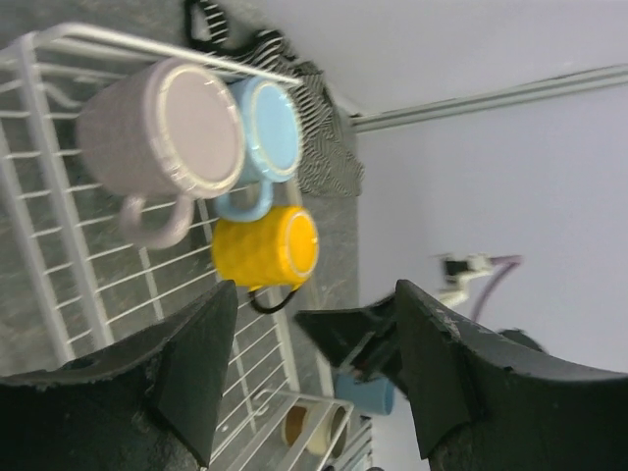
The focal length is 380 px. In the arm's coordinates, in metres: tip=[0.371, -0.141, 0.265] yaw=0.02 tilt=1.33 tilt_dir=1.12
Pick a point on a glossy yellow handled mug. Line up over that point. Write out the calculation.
Glossy yellow handled mug: pixel (269, 250)
Spot straight below the gripper: (85, 290)
Offset right in the image ~ 0.172 m
Offset up in the image ~ 0.041 m
Image right, in the arm's axes = (cos(yaw), sin(yaw)) = (cos(0.02), sin(0.02)) = (1.000, 0.020)
Image up, in the arm's axes = (-sin(yaw), cos(yaw)) = (-0.020, 1.000)
Move = offset right * image right + offset up * image up = 0.172 * (1.000, 0.020) + 0.041 * (-0.020, 1.000) = (0.171, 0.044) m
New position = tip + move = (0.371, -0.141) + (0.171, 0.044) = (0.542, -0.097) m
Distance to move = sqrt(0.171**2 + 0.044**2) = 0.177 m
Lined up before moving (within 0.02 m)? 0.177 >= 0.02, so no
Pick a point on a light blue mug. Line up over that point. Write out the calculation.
Light blue mug: pixel (271, 122)
Spot straight below the gripper: (85, 290)
Offset right in the image ~ 0.150 m
Offset up in the image ~ 0.161 m
Image right, in the arm's axes = (cos(yaw), sin(yaw)) = (cos(0.02), sin(0.02)) = (1.000, 0.020)
Image up, in the arm's axes = (-sin(yaw), cos(yaw)) = (-0.020, 1.000)
Move = offset right * image right + offset up * image up = 0.150 * (1.000, 0.020) + 0.161 * (-0.020, 1.000) = (0.147, 0.164) m
New position = tip + move = (0.371, -0.141) + (0.147, 0.164) = (0.518, 0.023) m
Distance to move = sqrt(0.147**2 + 0.164**2) = 0.220 m
Lined up before moving (within 0.02 m)? 0.220 >= 0.02, so no
